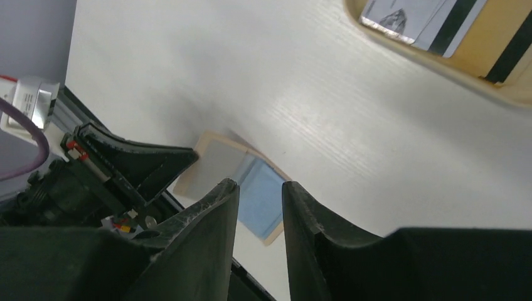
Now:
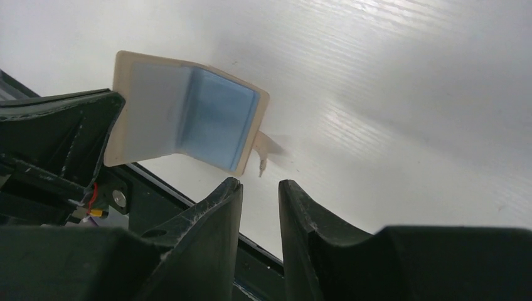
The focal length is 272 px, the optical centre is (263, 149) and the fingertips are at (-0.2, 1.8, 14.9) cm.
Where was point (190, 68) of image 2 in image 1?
[253, 157]
